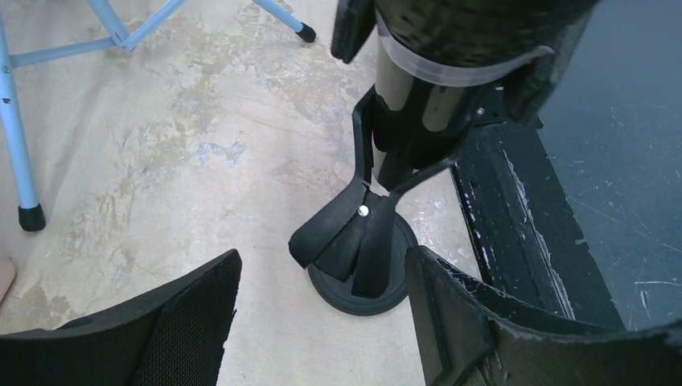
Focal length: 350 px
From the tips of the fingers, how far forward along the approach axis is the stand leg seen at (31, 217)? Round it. 0.13 m
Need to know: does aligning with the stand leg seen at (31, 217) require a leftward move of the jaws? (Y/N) Y
